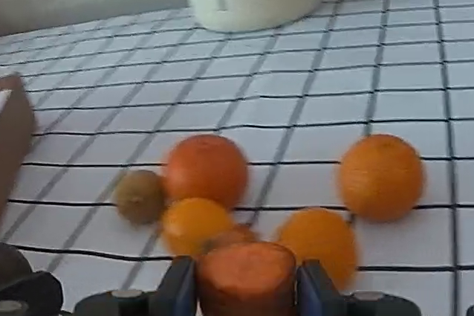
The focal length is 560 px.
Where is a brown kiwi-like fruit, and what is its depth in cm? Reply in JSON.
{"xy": [139, 198], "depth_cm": 27.0}
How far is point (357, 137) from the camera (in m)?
0.313
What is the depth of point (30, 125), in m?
0.398
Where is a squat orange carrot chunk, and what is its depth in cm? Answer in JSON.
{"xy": [246, 281], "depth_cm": 12.7}
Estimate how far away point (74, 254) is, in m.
0.269
